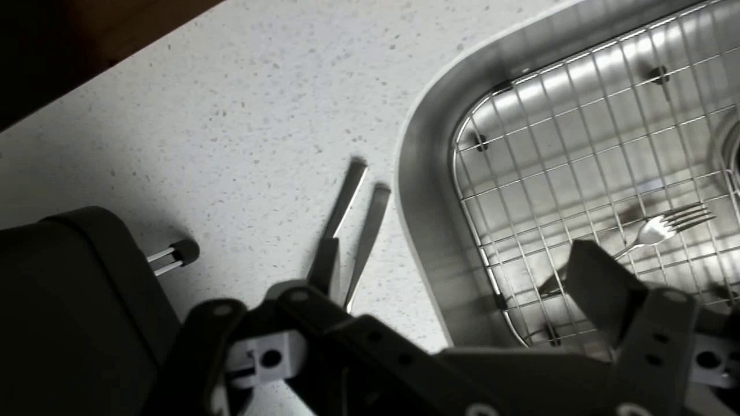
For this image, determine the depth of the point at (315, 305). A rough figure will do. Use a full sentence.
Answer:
The point at (315, 305) sits 11 cm from the camera.
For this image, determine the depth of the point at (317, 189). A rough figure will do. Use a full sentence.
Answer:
The point at (317, 189) sits 31 cm from the camera.
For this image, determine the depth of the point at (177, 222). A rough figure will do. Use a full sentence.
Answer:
The point at (177, 222) sits 35 cm from the camera.
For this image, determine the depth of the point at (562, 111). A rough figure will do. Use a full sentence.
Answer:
The point at (562, 111) sits 46 cm from the camera.
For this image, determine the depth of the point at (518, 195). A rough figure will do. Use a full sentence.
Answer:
The point at (518, 195) sits 50 cm from the camera.
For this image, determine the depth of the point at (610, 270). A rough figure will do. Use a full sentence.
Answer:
The point at (610, 270) sits 13 cm from the camera.
